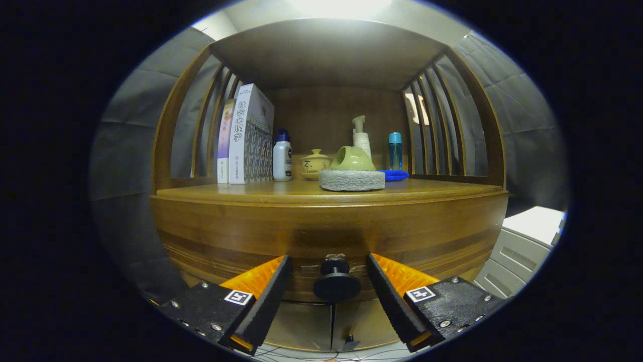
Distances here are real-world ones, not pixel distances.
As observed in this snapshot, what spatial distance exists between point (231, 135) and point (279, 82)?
0.311 metres

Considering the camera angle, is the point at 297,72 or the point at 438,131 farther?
the point at 297,72

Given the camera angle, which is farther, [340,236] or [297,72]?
[297,72]

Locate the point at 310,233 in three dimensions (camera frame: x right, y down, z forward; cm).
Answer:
(-1.3, 4.6, 13.8)

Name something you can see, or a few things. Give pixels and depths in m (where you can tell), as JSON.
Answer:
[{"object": "blue-capped bottle", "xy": [395, 150], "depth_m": 0.390}, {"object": "white bottle", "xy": [283, 160], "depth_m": 0.345}, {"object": "dark round knob", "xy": [336, 281], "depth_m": 0.103}, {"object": "countertop stand books", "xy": [246, 136], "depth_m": 0.273}, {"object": "pale cabinet", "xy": [522, 246]}, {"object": "pump bottle", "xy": [360, 137], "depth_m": 0.401}]

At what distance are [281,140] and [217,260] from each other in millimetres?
300

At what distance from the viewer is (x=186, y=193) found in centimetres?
14.7

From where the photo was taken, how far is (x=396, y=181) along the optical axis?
1.004 ft

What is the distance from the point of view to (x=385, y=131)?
478mm

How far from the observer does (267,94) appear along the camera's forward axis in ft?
1.500

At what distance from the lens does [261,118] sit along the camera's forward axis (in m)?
0.334

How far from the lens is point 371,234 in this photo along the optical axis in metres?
0.138

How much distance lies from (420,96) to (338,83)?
10.45 inches

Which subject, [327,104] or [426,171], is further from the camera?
[327,104]

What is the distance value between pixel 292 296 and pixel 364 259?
3.79 inches

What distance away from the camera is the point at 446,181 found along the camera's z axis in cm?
28.5

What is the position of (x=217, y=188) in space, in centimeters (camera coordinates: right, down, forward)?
(-15.9, 0.1, 20.5)

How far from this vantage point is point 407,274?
9.4 cm
